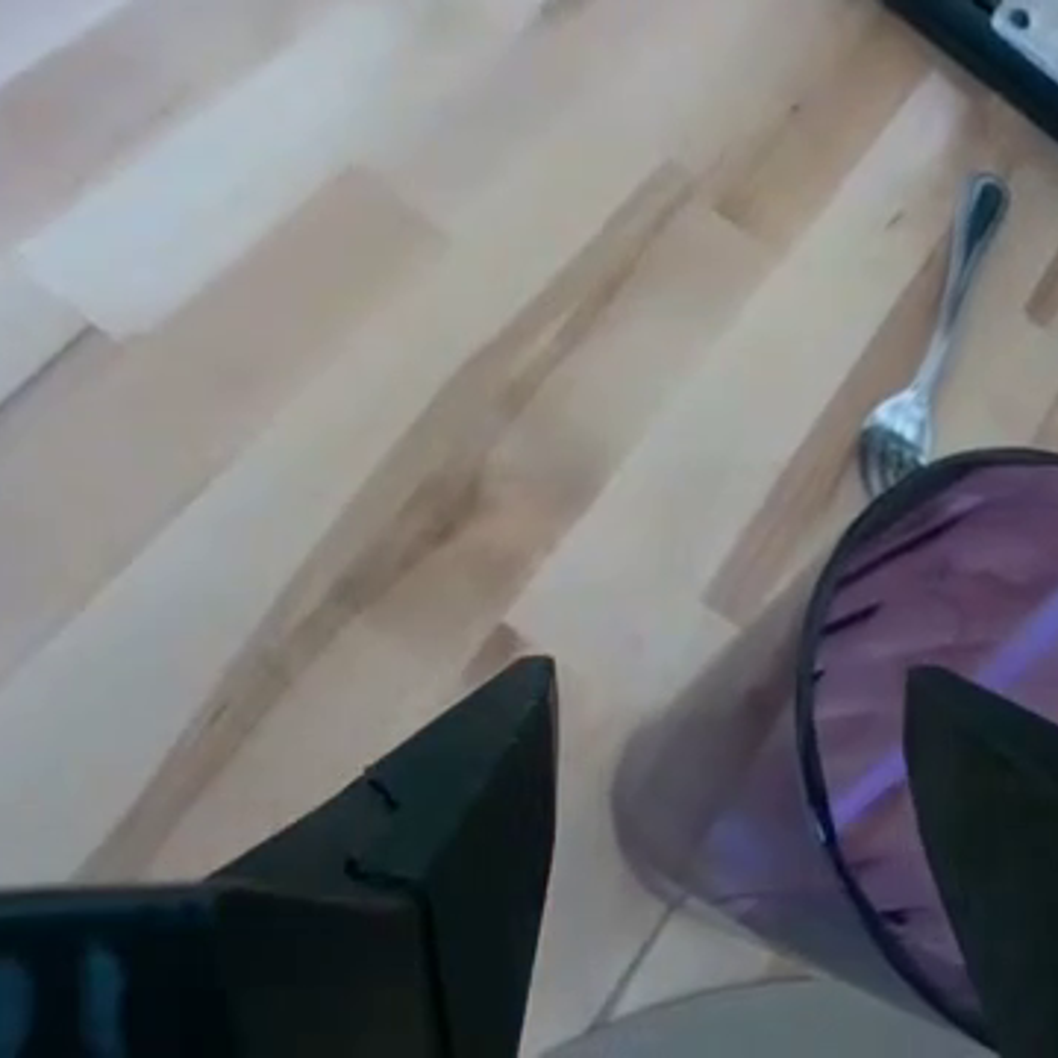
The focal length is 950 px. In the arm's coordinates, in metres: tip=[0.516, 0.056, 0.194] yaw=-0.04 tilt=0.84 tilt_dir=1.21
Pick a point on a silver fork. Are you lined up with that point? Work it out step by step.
Silver fork: pixel (938, 333)
Going straight down, the gripper lands at: (492, 859)
Gap right in the picture ≈ 0.152 m
Gap up in the picture ≈ 0.191 m
Picture right, in the arm's axes = (cos(yaw), sin(yaw)) = (cos(-0.04), sin(-0.04)) = (0.999, -0.040)
Picture up, in the arm's axes = (-sin(yaw), cos(yaw)) = (0.040, 0.999)
Move = gap right × picture right + gap up × picture up = 0.152 × (0.999, -0.040) + 0.191 × (0.040, 0.999) = (0.159, 0.185) m
Goal = tip + move = (0.516, 0.056) + (0.159, 0.185) = (0.675, 0.241) m
Distance to move = √(0.159² + 0.185²) = 0.244 m
Lined up (within 0.02 m)? 0.244 ≥ 0.02, so no
